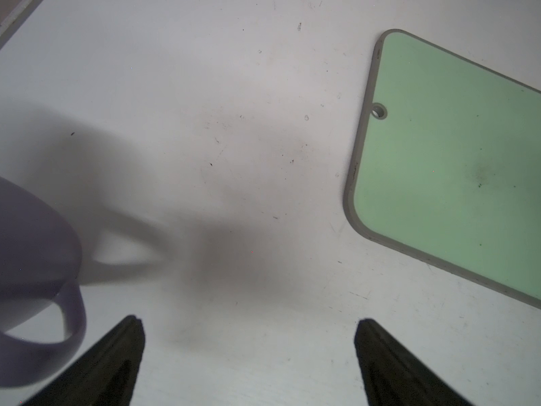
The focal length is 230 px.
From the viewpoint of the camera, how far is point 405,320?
0.633 feet

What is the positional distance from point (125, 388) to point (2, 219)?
8.1cm

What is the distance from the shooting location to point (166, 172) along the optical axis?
183mm

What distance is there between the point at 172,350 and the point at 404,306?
0.598ft

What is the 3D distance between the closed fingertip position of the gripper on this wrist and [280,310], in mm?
85

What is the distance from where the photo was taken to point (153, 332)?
15.4cm

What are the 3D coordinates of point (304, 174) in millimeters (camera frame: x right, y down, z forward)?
(30, -25, 208)

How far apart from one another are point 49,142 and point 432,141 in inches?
13.65

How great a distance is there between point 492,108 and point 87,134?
40.8 cm

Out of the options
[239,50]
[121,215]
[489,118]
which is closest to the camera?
[121,215]

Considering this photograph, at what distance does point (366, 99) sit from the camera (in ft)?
0.79

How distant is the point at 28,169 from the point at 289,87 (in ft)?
0.77

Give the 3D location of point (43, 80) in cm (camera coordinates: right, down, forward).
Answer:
(-19.8, -10.0, 18.1)

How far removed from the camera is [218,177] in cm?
19.1

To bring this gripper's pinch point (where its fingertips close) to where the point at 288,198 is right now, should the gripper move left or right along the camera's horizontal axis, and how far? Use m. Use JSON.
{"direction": "right", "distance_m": 0.023}

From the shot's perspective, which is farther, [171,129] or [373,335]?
[171,129]

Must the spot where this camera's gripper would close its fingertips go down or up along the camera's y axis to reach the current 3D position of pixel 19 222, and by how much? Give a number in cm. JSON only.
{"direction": "up", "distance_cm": 4.1}

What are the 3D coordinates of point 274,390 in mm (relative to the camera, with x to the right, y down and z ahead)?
(2, 123, 161)

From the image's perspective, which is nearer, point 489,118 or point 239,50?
point 239,50

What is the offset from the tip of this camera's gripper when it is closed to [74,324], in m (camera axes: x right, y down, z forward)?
(-0.090, 0.007, 0.010)

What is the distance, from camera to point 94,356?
0.07 m

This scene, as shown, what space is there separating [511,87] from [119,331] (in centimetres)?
42.3

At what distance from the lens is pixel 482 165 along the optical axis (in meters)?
0.24

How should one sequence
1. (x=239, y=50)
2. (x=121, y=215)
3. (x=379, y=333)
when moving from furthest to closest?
(x=239, y=50)
(x=121, y=215)
(x=379, y=333)

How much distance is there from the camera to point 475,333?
7.95 inches

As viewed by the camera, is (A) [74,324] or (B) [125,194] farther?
(B) [125,194]

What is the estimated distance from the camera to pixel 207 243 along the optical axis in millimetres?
176
